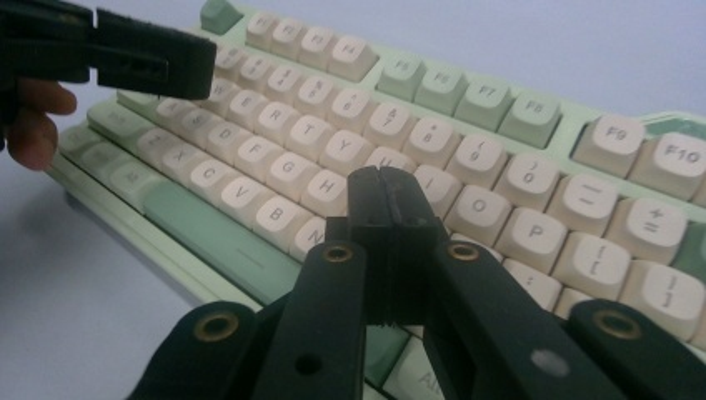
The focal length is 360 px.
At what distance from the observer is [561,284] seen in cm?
11.1

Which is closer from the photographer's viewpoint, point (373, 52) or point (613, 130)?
point (613, 130)

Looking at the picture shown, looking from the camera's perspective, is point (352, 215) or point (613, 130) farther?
point (613, 130)

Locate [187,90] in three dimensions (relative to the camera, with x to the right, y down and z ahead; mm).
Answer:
(-64, -42, 139)

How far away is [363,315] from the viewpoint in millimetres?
64

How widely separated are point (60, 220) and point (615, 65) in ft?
0.988

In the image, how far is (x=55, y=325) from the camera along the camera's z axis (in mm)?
151

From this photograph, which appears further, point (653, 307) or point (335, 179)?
point (335, 179)

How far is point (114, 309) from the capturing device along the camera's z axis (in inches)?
5.96

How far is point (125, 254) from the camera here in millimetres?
165

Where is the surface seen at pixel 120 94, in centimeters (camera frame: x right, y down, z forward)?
(-11.9, -5.4, 18.5)

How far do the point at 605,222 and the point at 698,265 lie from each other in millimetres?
25

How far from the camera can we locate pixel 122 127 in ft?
0.559

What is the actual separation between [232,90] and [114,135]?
6.0 centimetres

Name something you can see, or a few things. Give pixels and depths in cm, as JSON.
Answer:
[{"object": "keyboard", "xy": [502, 167], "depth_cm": 13.0}]

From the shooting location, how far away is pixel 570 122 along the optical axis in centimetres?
13.9

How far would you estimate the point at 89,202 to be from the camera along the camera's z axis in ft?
0.526
